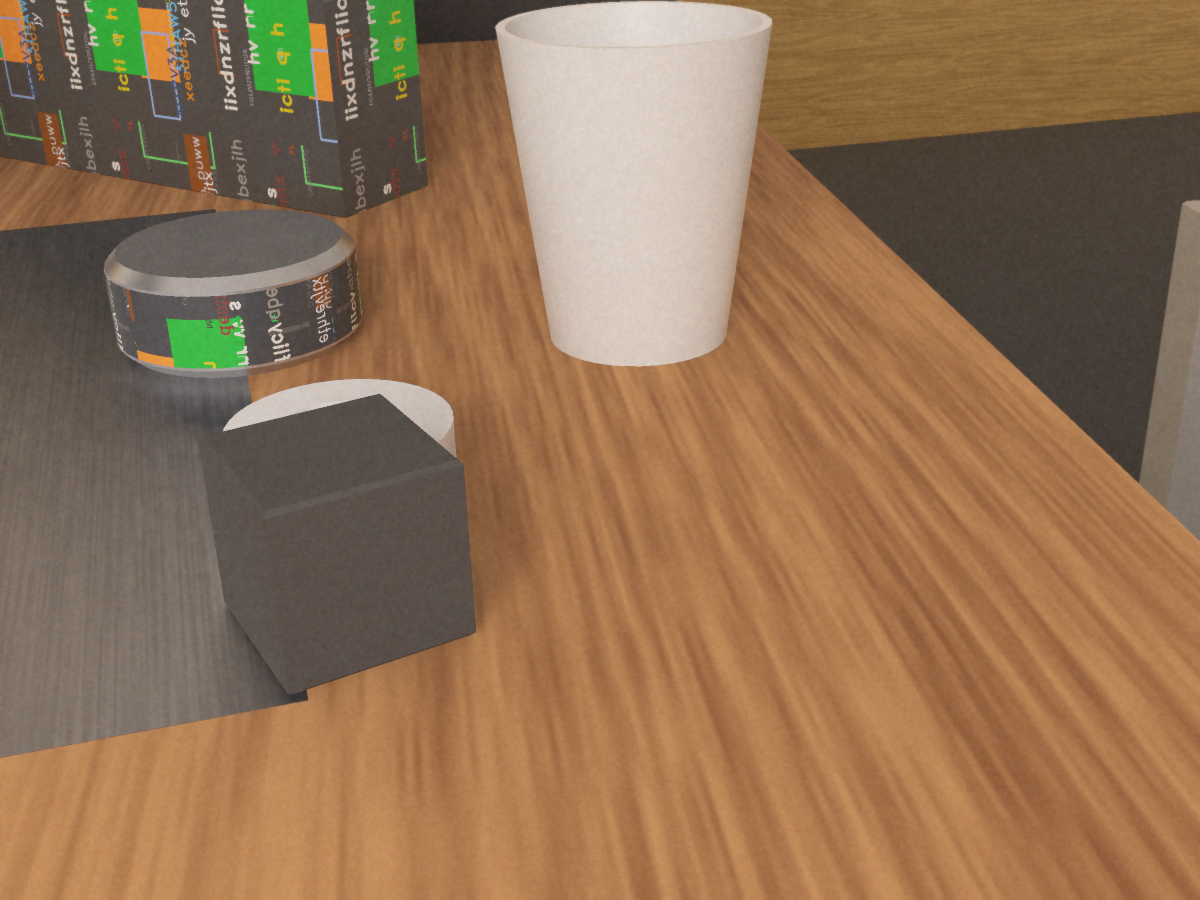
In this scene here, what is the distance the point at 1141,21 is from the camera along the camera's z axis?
428.2 cm

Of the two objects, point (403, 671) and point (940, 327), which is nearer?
point (403, 671)

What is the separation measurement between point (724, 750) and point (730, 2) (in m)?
3.880

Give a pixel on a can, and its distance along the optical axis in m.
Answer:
[234, 292], 0.464 m

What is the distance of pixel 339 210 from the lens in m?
0.643

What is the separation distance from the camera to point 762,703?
309 mm

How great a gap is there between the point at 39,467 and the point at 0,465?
12mm

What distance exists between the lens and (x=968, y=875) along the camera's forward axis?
0.855ft

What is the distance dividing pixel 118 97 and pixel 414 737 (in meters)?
0.493

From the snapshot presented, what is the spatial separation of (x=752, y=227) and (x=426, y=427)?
0.264 meters

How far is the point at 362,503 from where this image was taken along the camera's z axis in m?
0.306

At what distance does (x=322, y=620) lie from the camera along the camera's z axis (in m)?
0.312

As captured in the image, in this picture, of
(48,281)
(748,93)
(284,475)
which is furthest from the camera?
(48,281)

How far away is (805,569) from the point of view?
0.359 meters

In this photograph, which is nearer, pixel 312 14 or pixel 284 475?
pixel 284 475

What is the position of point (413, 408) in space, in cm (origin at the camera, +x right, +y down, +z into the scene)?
(-5.3, -1.2, 40.6)

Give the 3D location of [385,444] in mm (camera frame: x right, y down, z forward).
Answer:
(-48, -1, 323)

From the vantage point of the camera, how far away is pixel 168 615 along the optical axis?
13.65 inches
